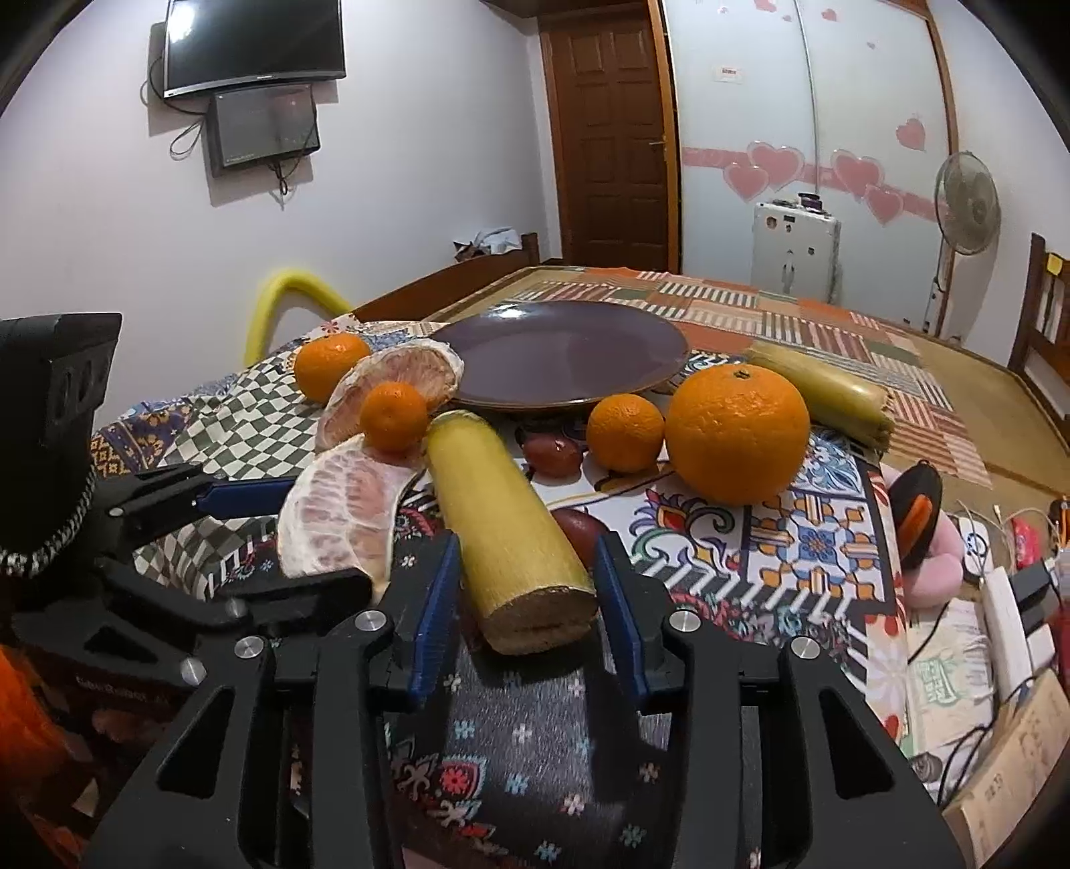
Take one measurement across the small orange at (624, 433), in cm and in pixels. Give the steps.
Physical span ~ 3.5 cm
Edges: (617, 471), (632, 394)
Span in the image = sqrt((632 - 617)**2 + (471 - 394)**2) = 78 px
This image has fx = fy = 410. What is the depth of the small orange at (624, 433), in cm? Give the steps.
Depth = focal length * physical span / span in the image = 410 * 3.5 / 78 = 18.4 cm
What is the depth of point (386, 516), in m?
0.160
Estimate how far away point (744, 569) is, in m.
0.138
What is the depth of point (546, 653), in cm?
12.0
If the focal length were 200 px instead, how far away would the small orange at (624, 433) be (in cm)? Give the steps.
Depth = focal length * physical span / span in the image = 200 * 3.5 / 78 = 9.0 cm
